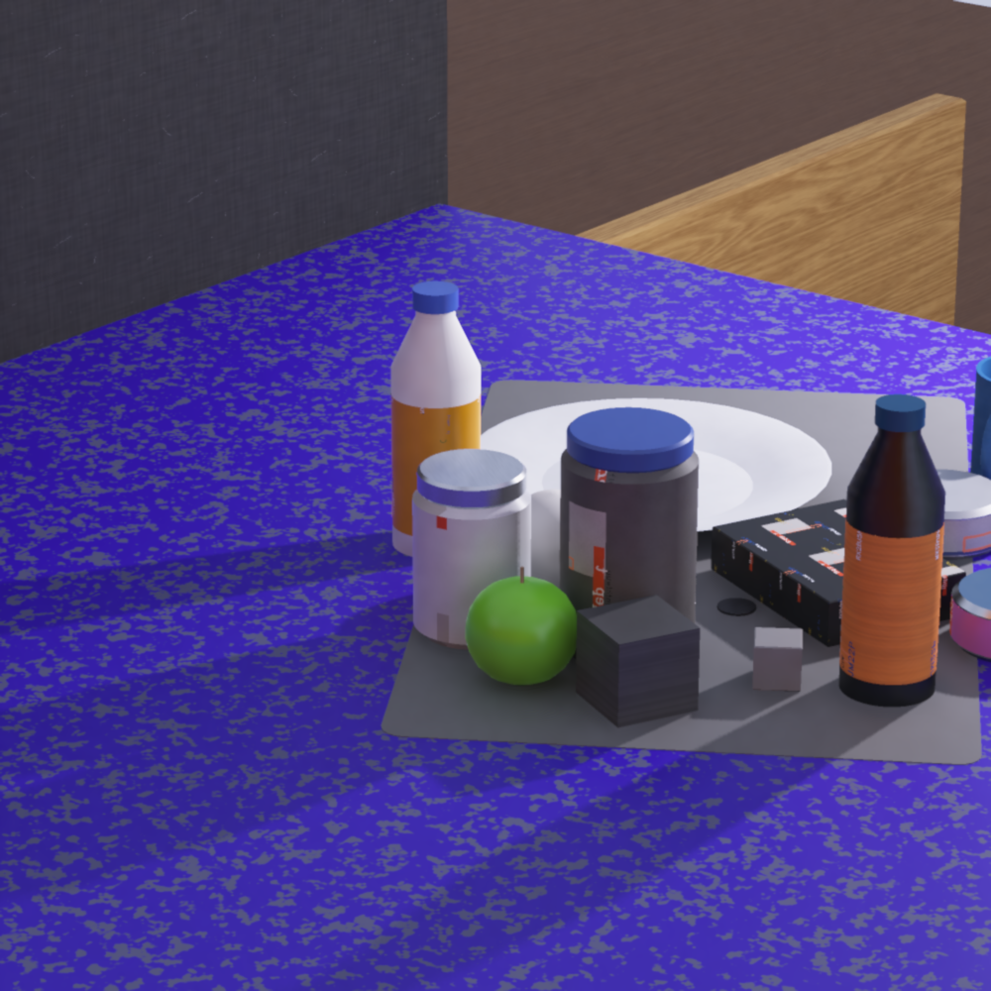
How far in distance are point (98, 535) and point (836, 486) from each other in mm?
518

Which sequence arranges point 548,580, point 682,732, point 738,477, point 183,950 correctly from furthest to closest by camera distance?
point 738,477 > point 548,580 > point 682,732 > point 183,950

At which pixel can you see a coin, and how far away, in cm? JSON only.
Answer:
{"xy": [736, 606], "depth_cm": 221.9}

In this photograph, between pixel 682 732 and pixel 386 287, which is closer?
pixel 682 732

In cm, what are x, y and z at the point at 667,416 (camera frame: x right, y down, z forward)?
(10.6, -4.9, 212.8)

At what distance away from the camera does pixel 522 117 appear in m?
6.48

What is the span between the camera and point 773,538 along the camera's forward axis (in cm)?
224.9

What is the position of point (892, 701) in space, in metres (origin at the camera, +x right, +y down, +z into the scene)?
(0.241, 0.125, 2.084)

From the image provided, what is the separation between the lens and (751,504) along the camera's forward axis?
7.764 ft

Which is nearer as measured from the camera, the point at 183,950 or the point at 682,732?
the point at 183,950

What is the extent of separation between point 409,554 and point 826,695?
0.34 m

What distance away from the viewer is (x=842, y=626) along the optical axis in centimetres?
209.3

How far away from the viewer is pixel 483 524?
2.12 m

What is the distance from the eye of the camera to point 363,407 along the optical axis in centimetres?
256.6

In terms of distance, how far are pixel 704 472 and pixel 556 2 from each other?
498.6 cm

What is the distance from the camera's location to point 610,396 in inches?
101.82

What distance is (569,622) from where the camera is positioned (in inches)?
82.36

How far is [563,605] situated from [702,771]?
5.96 inches
